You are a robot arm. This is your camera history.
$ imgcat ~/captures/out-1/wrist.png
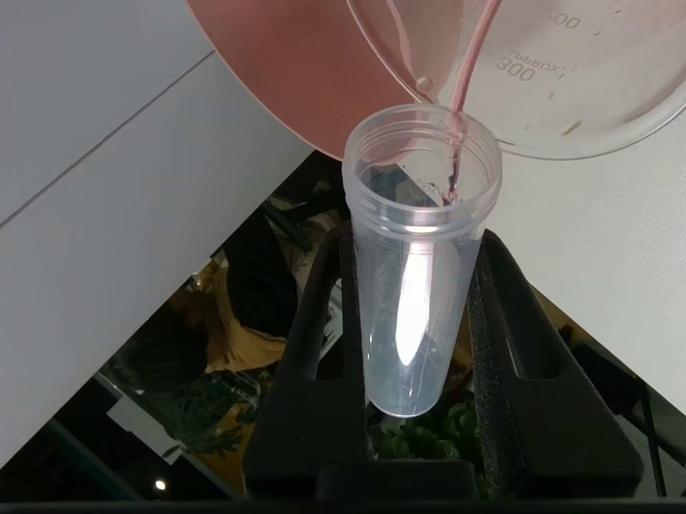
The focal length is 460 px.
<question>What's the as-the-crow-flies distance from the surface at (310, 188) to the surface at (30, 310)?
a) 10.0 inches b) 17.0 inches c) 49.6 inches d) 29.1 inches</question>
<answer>d) 29.1 inches</answer>
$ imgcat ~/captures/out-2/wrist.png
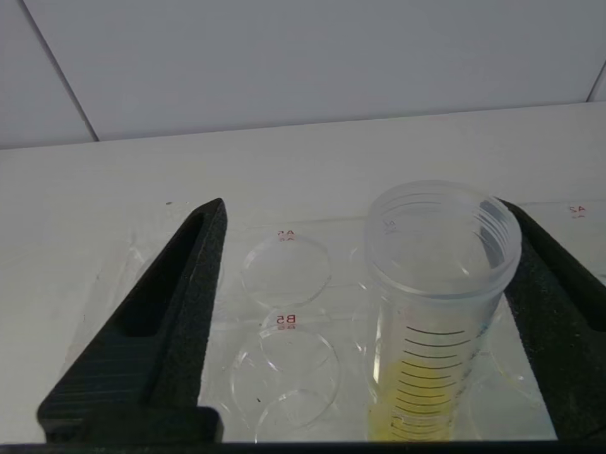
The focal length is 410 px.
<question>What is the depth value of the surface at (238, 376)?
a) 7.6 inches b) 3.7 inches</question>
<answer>a) 7.6 inches</answer>
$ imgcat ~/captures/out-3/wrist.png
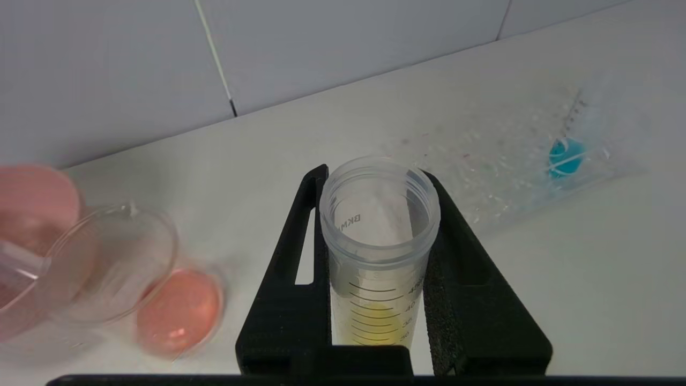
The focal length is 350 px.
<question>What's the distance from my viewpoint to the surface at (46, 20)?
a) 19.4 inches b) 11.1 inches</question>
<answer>b) 11.1 inches</answer>
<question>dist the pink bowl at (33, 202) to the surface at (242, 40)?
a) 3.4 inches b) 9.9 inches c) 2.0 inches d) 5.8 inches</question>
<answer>b) 9.9 inches</answer>
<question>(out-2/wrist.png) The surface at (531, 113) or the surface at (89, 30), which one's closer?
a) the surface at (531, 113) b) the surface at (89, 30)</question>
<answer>b) the surface at (89, 30)</answer>
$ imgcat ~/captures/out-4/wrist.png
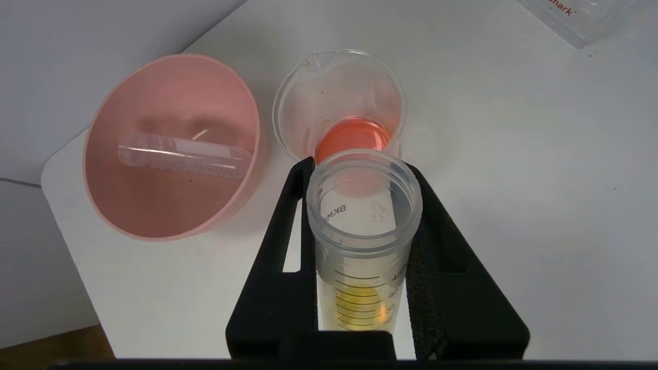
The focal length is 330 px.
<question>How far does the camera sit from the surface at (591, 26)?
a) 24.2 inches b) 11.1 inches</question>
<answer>b) 11.1 inches</answer>
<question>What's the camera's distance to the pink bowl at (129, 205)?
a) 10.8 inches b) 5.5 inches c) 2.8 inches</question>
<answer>a) 10.8 inches</answer>
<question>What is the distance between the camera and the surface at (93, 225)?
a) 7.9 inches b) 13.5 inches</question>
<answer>b) 13.5 inches</answer>
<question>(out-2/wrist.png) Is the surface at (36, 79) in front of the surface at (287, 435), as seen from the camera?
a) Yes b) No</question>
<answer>b) No</answer>
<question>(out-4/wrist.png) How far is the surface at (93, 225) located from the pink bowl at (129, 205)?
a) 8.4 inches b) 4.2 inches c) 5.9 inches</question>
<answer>b) 4.2 inches</answer>
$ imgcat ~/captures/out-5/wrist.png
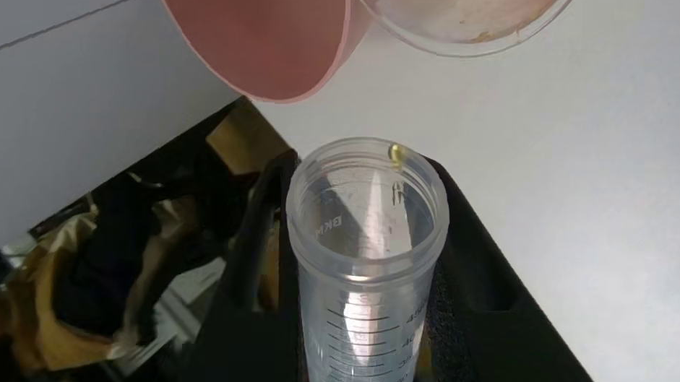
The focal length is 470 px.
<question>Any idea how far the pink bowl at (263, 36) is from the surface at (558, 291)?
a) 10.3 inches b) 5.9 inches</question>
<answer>a) 10.3 inches</answer>
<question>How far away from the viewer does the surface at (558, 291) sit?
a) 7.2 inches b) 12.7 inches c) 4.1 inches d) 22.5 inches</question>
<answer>b) 12.7 inches</answer>
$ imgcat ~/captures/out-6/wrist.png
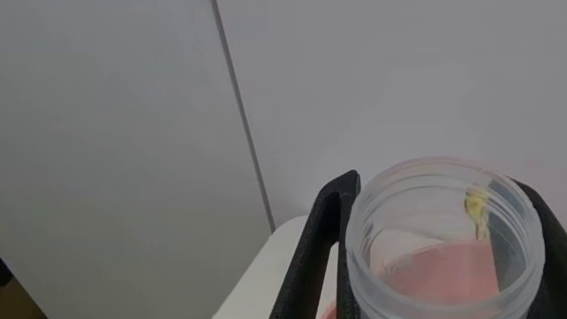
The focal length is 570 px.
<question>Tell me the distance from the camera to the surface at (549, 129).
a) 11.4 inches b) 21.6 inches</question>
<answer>a) 11.4 inches</answer>
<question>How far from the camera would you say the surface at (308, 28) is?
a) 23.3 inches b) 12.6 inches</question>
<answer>b) 12.6 inches</answer>
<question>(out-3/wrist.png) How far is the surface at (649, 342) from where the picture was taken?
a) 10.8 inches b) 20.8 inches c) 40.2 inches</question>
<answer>a) 10.8 inches</answer>
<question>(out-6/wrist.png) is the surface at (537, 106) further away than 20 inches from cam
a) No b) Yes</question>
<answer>a) No</answer>
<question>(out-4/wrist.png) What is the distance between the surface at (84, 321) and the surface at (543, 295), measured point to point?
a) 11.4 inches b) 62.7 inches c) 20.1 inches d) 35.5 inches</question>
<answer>d) 35.5 inches</answer>
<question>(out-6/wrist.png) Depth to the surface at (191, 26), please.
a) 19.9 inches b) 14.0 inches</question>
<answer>b) 14.0 inches</answer>
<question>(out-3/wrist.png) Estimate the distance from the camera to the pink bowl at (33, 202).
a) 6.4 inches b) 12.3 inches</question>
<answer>b) 12.3 inches</answer>
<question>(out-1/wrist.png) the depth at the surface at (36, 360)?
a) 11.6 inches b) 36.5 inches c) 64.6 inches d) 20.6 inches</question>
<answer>d) 20.6 inches</answer>
